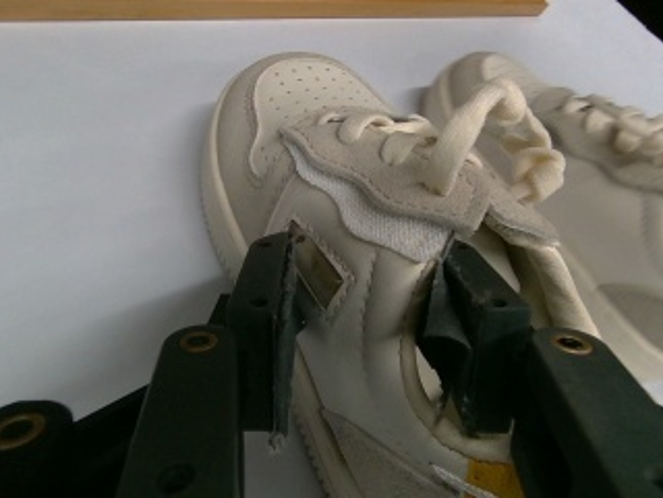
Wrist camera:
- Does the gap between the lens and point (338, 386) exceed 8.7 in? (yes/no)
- no
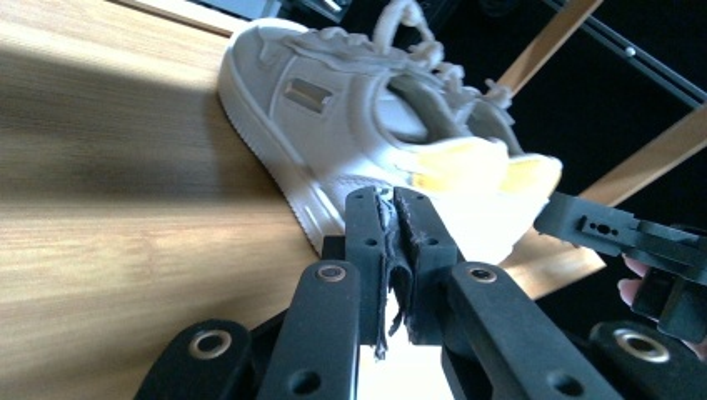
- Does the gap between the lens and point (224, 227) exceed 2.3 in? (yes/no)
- yes
